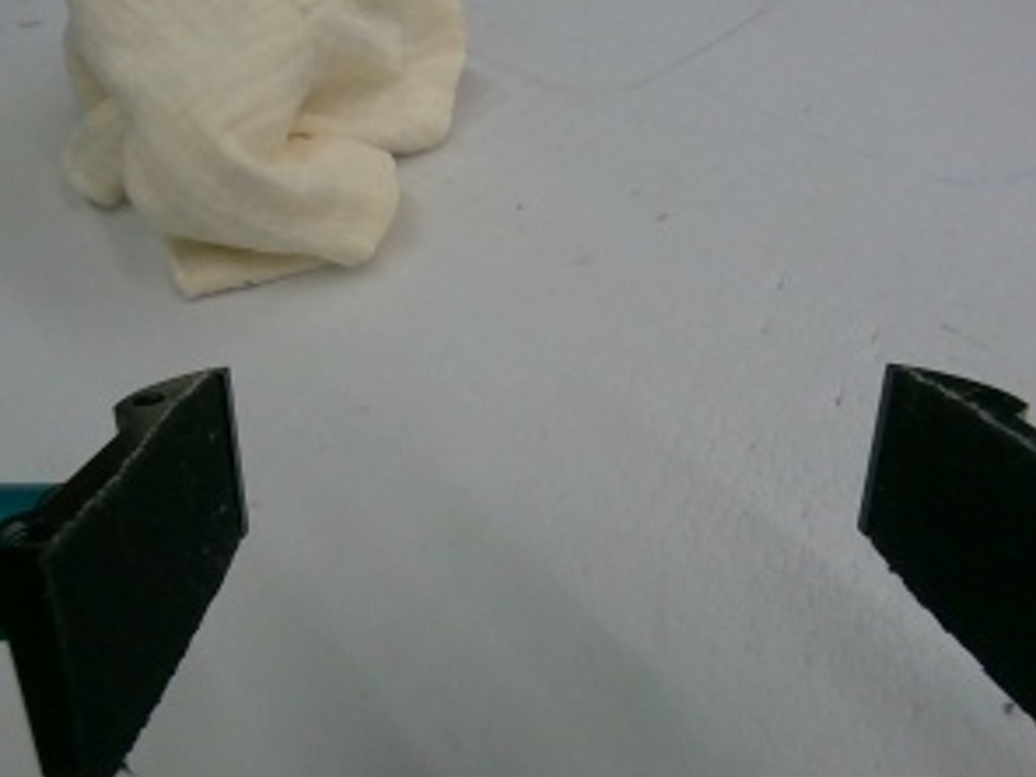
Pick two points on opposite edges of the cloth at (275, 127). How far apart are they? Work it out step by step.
Real size ≈ 12.6 cm
Endpoints: (75, 127), (449, 127)
Apparent size = 449 − 75 = 374 px
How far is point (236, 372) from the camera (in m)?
0.20
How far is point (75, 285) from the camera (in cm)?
22.6
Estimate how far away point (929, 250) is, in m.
0.22
